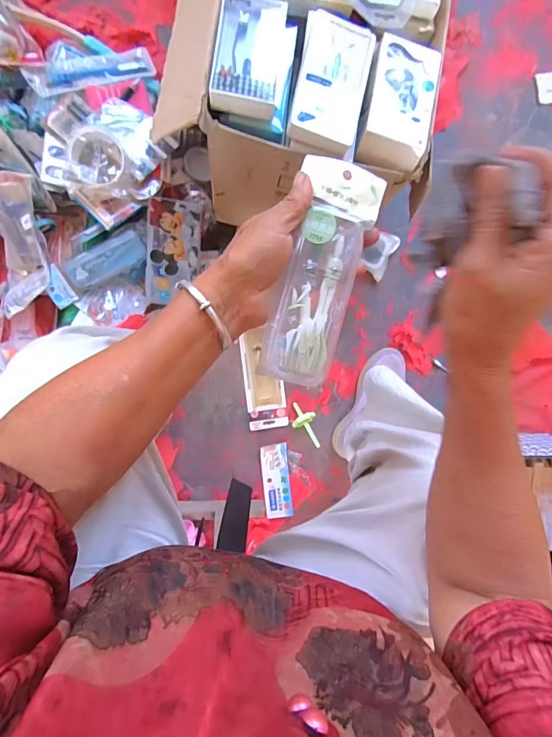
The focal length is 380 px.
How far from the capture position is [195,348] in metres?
0.277

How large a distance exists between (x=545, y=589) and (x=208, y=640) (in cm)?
23.8

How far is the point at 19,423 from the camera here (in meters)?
0.236

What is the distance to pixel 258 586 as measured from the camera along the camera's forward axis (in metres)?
0.269

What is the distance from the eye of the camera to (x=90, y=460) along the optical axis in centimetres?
24.7

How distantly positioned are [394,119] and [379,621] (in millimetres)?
530

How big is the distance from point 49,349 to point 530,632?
398 mm

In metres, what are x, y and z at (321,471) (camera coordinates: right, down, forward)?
(0.093, 0.212, 0.784)

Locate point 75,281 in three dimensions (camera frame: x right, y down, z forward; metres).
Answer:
(-0.344, -0.148, 0.666)

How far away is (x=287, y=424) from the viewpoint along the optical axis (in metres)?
0.763

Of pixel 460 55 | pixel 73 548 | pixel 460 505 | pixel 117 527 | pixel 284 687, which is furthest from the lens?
pixel 460 55

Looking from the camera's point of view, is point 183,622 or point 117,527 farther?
point 117,527

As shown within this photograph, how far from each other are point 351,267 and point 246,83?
31.0 centimetres

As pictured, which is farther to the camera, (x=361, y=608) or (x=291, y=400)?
(x=291, y=400)

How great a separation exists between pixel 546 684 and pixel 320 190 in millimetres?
345

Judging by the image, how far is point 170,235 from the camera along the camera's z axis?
66.5cm

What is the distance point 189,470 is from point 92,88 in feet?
2.255

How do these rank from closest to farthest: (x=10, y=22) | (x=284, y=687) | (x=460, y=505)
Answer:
(x=284, y=687)
(x=460, y=505)
(x=10, y=22)

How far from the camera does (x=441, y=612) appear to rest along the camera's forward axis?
290 millimetres

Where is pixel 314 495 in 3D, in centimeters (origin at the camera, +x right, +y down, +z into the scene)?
(7.9, 26.1, 78.3)

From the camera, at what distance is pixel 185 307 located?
0.272m

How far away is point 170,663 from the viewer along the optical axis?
0.183 m

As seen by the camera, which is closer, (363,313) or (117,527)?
(117,527)
